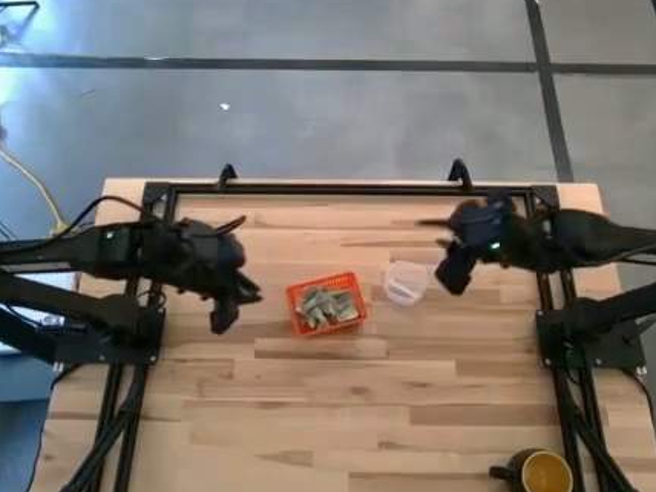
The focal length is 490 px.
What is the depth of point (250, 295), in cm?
82.0
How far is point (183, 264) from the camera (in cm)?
68.8
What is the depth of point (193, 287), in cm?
75.8
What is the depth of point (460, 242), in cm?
73.6
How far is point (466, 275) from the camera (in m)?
0.783
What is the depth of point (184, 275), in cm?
73.8
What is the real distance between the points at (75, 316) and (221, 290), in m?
0.290
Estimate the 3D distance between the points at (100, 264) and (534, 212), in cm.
60.2
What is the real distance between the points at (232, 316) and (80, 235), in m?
0.239
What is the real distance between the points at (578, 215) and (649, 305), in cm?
25.7
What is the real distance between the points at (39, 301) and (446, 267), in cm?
66.4
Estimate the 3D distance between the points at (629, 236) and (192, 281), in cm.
62.5
